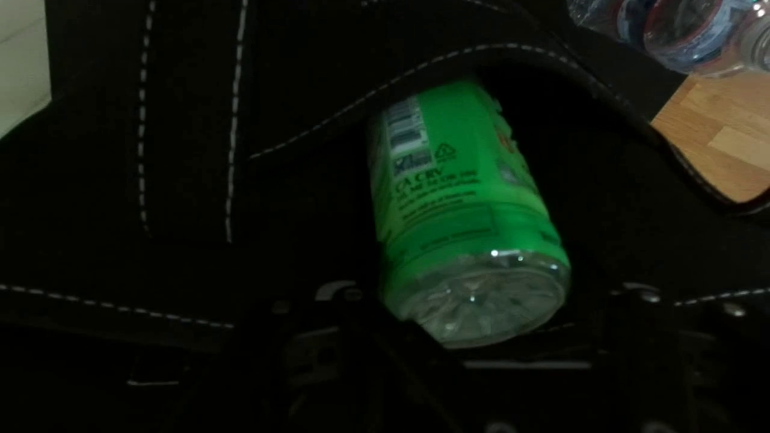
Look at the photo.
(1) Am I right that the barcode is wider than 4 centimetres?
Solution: no
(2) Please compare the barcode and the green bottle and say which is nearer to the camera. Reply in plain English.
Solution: The green bottle is in front.
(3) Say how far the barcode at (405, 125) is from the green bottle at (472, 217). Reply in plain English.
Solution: Somewhere around 6 centimetres.
